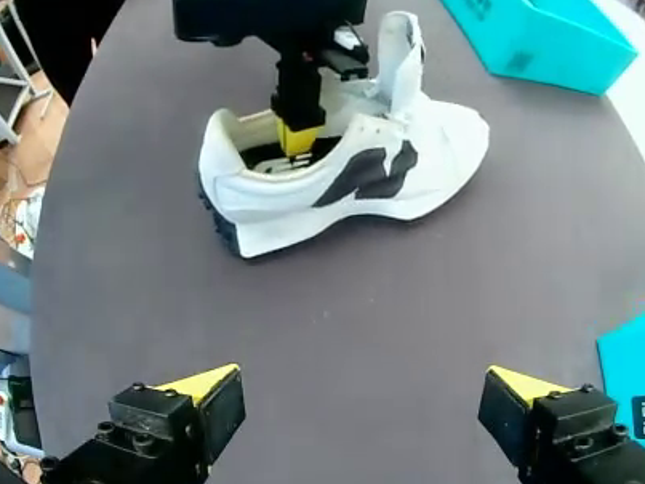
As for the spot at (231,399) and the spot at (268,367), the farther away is the spot at (268,367).
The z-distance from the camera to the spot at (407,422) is 10.2 inches.
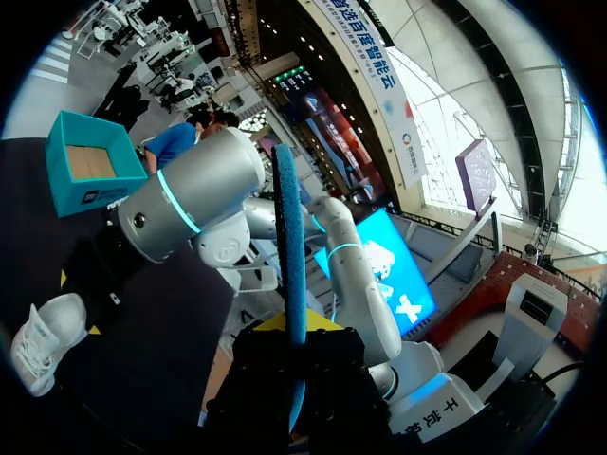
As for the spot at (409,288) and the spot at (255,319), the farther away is the spot at (255,319).
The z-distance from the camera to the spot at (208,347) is 22.1 inches.
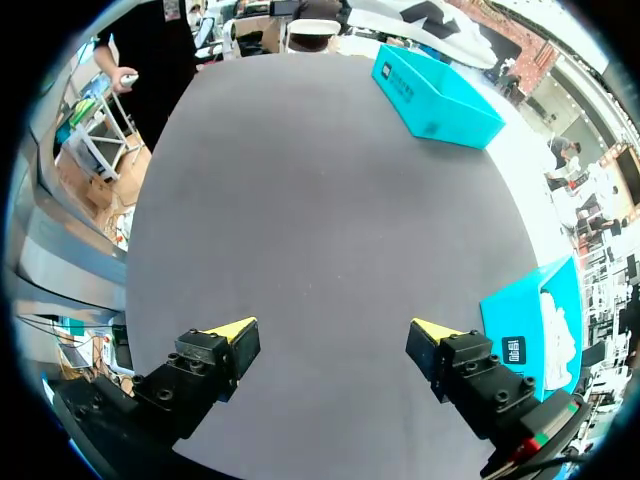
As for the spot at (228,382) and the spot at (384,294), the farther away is the spot at (384,294).
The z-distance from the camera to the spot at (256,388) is 9.0 inches.
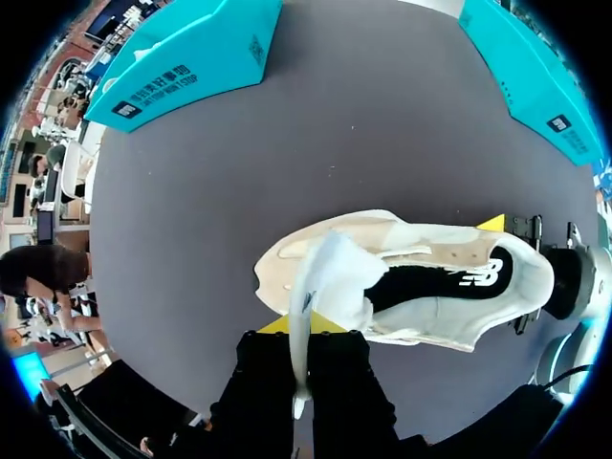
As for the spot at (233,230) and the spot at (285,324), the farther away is the spot at (233,230).
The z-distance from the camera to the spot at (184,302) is 10.2 inches.
